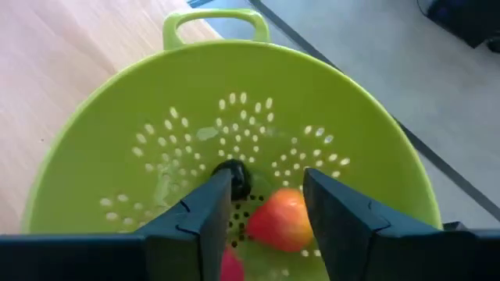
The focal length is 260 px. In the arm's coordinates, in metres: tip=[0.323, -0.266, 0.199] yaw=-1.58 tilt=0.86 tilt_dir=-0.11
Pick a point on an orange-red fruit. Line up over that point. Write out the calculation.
Orange-red fruit: pixel (282, 220)
Spot straight below the gripper: (257, 208)
Offset right in the image: about 0.012 m
Offset up in the image: about -0.008 m
Image right, in the arm's axes = (cos(yaw), sin(yaw)) = (cos(-1.58), sin(-1.58)) = (-0.009, -1.000)
Image up, in the arm's axes = (-sin(yaw), cos(yaw)) = (1.000, -0.009)
Move = offset right * image right + offset up * image up = 0.012 * (-0.009, -1.000) + (-0.008) * (1.000, -0.009) = (-0.008, -0.012) m
Target = tip + move = (0.323, -0.266) + (-0.008, -0.012) = (0.315, -0.278) m
Distance to move = sqrt((-0.008)^2 + (-0.012)^2) = 0.014 m
Lined up to begin with (within 0.02 m)? 0.014 < 0.02, so yes
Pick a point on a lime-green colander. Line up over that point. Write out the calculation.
Lime-green colander: pixel (233, 117)
Spot straight below the gripper: (257, 208)
Offset right in the image: about -0.015 m
Offset up in the image: about 0.052 m
Image right, in the arm's axes = (cos(yaw), sin(yaw)) = (cos(-1.58), sin(-1.58)) = (-0.009, -1.000)
Image up, in the arm's axes = (-sin(yaw), cos(yaw)) = (1.000, -0.009)
Move = offset right * image right + offset up * image up = -0.015 * (-0.009, -1.000) + 0.052 * (1.000, -0.009) = (0.052, 0.015) m
Target = tip + move = (0.323, -0.266) + (0.052, 0.015) = (0.375, -0.251) m
Distance to move = sqrt(0.052^2 + 0.015^2) = 0.054 m
Lined up to begin with (within 0.02 m)? 0.054 >= 0.02, so no
